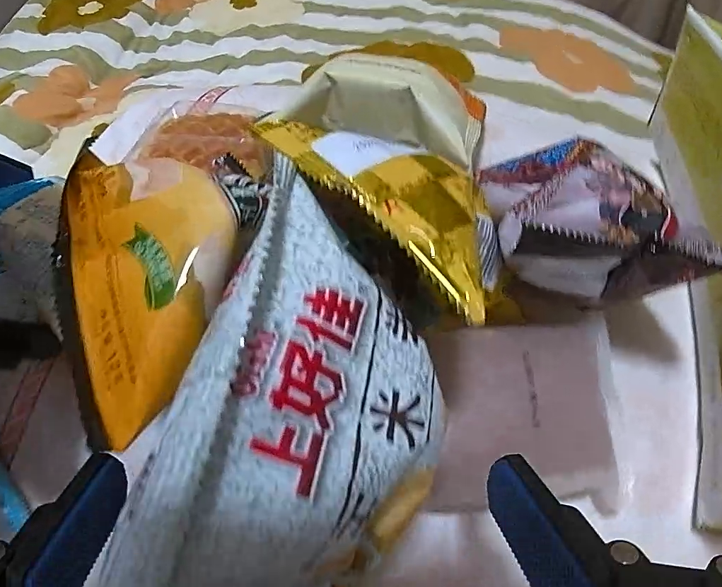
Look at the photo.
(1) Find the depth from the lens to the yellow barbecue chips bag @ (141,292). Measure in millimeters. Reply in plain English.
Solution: Relative to the camera, the yellow barbecue chips bag @ (141,292) sits at a depth of 103 mm.
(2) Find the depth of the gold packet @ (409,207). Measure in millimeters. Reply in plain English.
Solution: Relative to the camera, the gold packet @ (409,207) sits at a depth of 111 mm.
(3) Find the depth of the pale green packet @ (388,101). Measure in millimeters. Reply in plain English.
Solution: Relative to the camera, the pale green packet @ (388,101) sits at a depth of 204 mm.
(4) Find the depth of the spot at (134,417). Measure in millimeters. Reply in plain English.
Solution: Relative to the camera, the spot at (134,417) sits at a depth of 90 mm.
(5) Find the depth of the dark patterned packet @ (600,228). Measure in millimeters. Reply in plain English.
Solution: Relative to the camera, the dark patterned packet @ (600,228) sits at a depth of 128 mm.
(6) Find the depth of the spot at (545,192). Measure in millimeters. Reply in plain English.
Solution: Relative to the camera, the spot at (545,192) sits at a depth of 148 mm.
